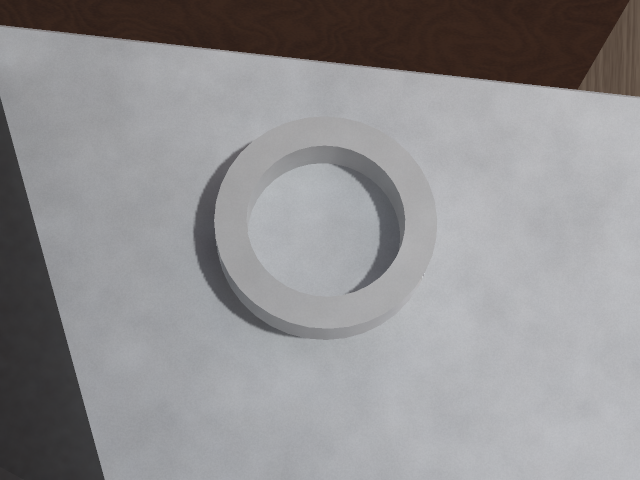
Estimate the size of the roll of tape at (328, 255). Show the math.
True span ≈ 10.9 cm
Opposite edges: (316, 117), (336, 338)
Span in pixels = √((336 − 316)² + (338 − 117)²) = 222 px
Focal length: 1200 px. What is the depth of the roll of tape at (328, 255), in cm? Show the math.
Depth = focal length × true span / span in pixels = 1200 × 10.9 / 222 = 58.9 cm
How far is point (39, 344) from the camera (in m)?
0.467
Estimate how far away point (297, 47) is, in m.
1.082
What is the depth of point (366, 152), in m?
0.584
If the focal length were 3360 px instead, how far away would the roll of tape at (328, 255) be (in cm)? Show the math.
Depth = focal length × true span / span in pixels = 3360 × 10.9 / 222 = 165.0 cm
